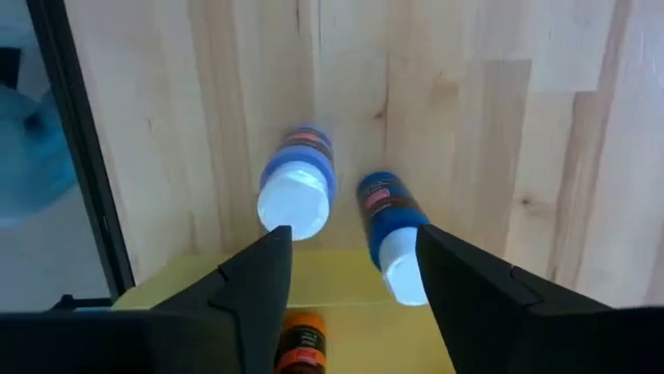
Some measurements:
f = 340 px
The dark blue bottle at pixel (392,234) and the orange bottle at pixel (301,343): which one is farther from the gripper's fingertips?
the orange bottle
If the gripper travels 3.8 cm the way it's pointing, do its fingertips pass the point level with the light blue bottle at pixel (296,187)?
yes
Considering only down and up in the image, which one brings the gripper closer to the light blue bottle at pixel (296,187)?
up
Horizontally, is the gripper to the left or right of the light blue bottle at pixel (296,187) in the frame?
right
